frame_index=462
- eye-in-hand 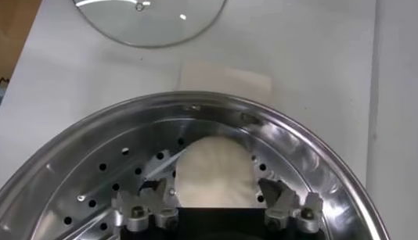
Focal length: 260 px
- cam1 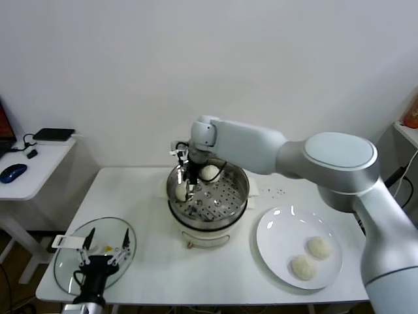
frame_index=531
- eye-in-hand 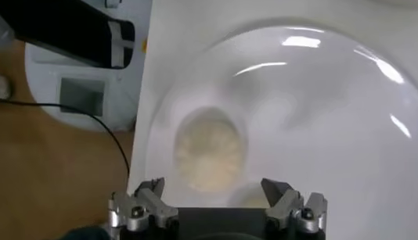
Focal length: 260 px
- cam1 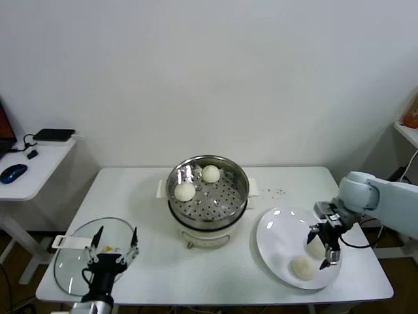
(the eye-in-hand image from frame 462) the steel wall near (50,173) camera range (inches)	8
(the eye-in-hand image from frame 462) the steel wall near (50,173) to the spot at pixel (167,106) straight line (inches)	4
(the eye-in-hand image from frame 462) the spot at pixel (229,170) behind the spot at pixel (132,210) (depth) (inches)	3
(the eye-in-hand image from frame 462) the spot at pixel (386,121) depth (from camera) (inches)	18
